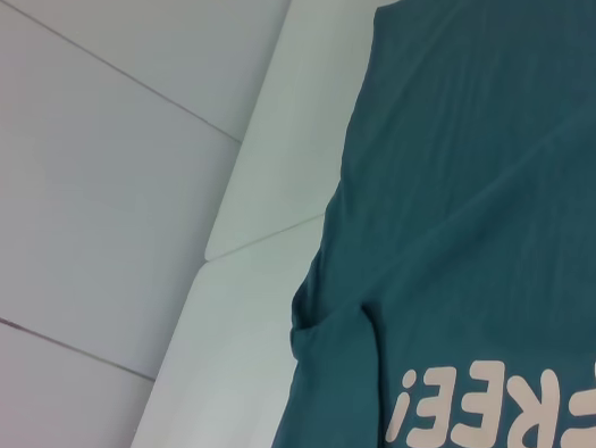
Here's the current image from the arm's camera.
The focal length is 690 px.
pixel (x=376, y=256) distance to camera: 59.4 centimeters
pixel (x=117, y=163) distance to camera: 101.2 centimeters
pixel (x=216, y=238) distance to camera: 99.5 centimeters
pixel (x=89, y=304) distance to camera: 96.1 centimeters
